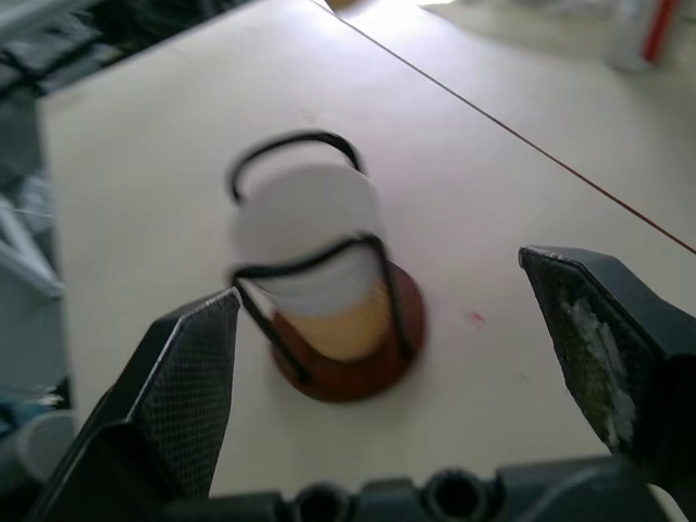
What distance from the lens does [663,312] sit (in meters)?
0.06

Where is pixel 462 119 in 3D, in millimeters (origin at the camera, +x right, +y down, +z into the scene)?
(104, -123, 374)

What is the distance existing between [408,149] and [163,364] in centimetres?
32.3

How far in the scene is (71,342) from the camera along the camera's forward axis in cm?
29.6

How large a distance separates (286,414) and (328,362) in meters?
0.04

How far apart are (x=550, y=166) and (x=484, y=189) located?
0.06m

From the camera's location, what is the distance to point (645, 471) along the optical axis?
6.3 cm

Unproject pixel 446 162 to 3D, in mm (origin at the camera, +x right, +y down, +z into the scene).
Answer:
(83, -78, 346)

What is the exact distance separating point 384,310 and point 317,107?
252 millimetres

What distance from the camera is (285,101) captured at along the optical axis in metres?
0.43

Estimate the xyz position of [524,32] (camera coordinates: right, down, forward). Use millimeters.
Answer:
(186, -234, 437)

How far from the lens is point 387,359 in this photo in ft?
0.83

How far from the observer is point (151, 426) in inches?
2.48

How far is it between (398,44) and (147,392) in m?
0.48

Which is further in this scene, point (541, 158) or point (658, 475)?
point (541, 158)

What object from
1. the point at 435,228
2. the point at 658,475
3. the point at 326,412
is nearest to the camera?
the point at 658,475

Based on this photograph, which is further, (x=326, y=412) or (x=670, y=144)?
(x=670, y=144)

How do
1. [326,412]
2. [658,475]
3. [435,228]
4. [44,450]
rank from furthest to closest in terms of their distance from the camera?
[44,450] → [435,228] → [326,412] → [658,475]

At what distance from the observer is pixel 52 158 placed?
0.45 metres

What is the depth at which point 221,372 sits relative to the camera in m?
0.09

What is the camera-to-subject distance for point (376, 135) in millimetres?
376

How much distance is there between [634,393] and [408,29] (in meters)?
0.50

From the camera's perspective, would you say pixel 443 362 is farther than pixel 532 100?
No
